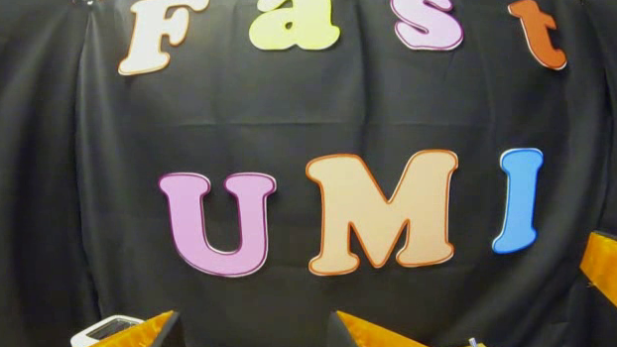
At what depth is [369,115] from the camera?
641 mm

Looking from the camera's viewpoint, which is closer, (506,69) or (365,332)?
(365,332)

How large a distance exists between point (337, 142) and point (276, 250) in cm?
28.1

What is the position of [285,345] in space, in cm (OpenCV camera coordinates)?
(-3.7, 43.9, 61.7)

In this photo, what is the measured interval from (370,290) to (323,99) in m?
0.471

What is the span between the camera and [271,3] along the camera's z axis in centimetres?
68.9

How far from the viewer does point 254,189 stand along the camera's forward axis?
0.652 metres

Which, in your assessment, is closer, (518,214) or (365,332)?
(365,332)

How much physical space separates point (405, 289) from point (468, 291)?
6.98 inches

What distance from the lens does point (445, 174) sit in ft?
2.057

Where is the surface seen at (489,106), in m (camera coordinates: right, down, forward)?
(0.418, -0.168, 0.625)

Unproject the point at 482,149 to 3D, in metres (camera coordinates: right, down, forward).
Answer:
(0.389, -0.060, 0.629)

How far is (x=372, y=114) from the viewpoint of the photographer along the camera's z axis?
63.9 cm

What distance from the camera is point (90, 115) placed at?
0.686 m

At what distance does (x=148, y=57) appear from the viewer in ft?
2.277

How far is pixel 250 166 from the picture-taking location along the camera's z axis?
0.664 metres

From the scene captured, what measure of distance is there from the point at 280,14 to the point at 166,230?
65.4 cm

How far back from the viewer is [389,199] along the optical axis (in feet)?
2.058

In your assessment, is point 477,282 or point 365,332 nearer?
point 365,332

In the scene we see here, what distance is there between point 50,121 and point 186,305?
2.326ft

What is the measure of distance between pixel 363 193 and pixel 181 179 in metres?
0.395
